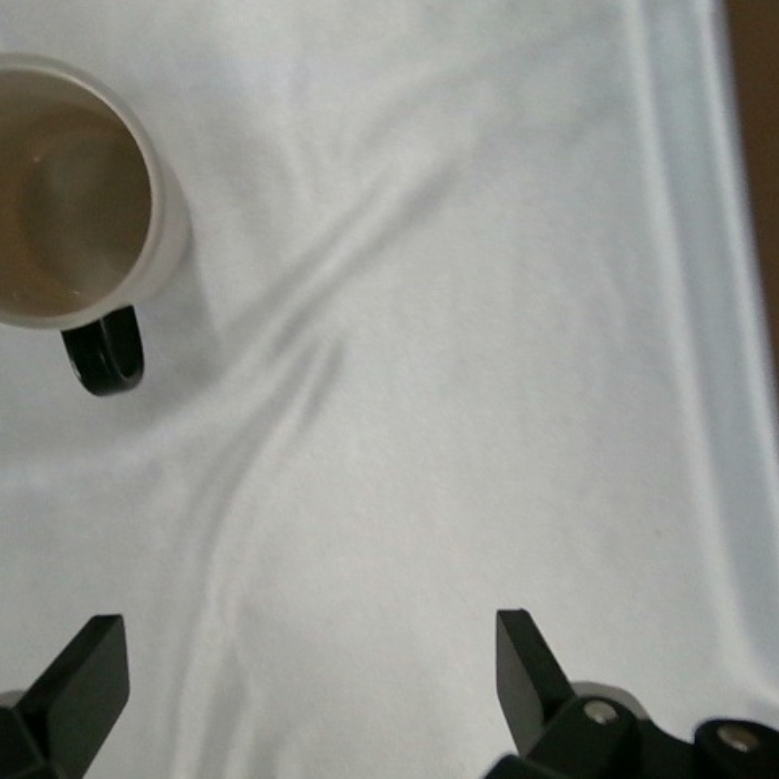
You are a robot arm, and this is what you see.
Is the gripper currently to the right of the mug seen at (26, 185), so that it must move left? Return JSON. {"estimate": true}
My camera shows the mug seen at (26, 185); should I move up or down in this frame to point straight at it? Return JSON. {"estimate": "up"}
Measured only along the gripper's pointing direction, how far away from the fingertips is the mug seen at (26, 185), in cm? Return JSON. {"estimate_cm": 14.6}
